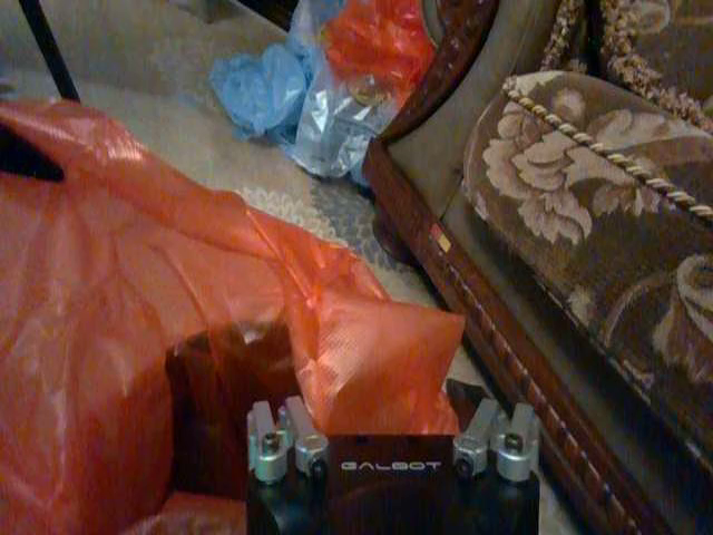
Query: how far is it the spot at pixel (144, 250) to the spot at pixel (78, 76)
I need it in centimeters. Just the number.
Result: 90.0
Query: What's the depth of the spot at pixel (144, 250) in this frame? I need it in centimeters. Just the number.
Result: 22.2
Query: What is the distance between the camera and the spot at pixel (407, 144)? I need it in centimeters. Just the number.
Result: 83.7
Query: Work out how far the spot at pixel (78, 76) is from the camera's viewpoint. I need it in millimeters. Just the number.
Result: 857
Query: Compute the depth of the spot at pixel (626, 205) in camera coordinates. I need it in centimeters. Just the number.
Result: 44.4
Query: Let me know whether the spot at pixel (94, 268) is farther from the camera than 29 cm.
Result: nope
